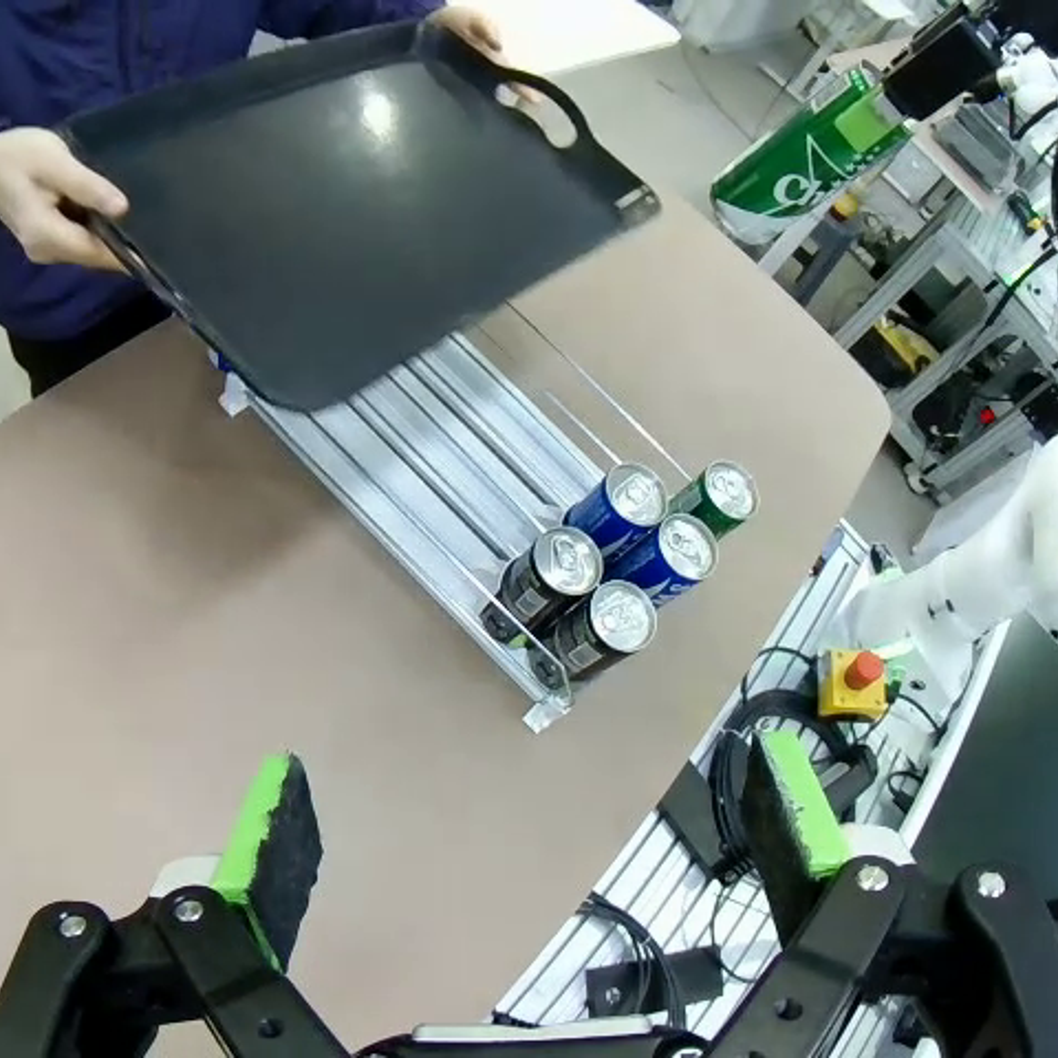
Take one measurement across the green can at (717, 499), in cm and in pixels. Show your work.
Physical size ≈ 4.8 cm
Opposite edges: (698, 478), (739, 524)
Size in pixels = sqrt((739 - 698)^2 + (524 - 478)^2) = 62 px
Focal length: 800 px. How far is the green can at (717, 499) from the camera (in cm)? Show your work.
Distance = focal length * physical size / size in pixels = 800 * 4.8 / 62 = 61.9 cm
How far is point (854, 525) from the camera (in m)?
2.180
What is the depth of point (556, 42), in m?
1.118
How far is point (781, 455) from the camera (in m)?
0.852
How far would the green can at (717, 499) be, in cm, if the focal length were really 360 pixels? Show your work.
Distance = focal length * physical size / size in pixels = 360 * 4.8 / 62 = 27.9 cm
